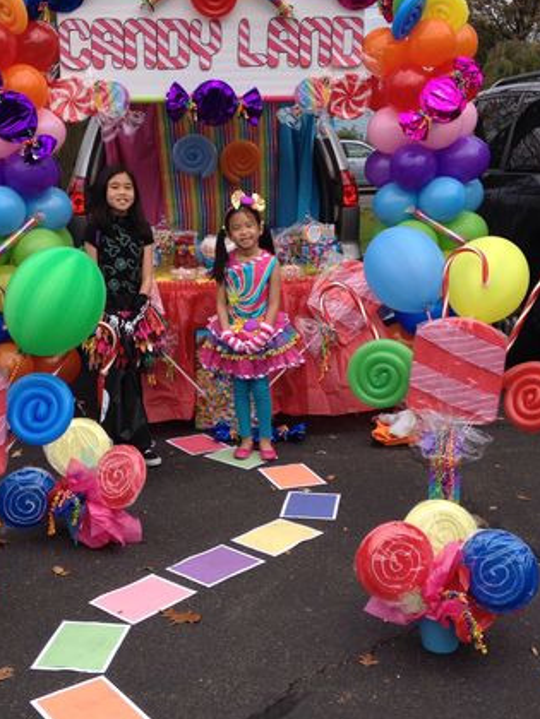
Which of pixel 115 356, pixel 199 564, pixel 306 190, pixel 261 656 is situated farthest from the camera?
pixel 306 190

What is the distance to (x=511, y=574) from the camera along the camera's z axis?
2.86 metres

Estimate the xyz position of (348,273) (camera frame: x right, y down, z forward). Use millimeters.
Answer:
(473, -522, 5579)

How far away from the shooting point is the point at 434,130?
17.2 feet

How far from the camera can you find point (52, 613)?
11.3ft

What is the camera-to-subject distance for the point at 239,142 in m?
6.40

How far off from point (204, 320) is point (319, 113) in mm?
1436

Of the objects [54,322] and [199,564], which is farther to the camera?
[199,564]

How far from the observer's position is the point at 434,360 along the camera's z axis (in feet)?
10.5

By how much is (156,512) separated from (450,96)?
8.84 feet

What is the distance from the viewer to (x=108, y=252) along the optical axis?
5.05m

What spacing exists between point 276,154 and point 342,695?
449cm

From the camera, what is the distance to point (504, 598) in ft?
9.46

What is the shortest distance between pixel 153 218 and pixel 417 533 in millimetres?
4207

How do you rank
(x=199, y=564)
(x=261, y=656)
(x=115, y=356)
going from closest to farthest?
(x=261, y=656) < (x=199, y=564) < (x=115, y=356)

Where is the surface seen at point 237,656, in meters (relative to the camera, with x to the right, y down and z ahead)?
(-0.11, 1.02, 3.16)

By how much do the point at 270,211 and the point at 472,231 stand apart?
5.66ft

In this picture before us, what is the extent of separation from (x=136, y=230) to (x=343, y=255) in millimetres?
1603

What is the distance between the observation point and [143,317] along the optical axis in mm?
5095

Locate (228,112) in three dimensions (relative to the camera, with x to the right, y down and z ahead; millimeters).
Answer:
(-243, -1459, 5411)

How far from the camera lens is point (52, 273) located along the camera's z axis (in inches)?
124

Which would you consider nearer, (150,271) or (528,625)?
(528,625)

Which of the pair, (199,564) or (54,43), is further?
(54,43)
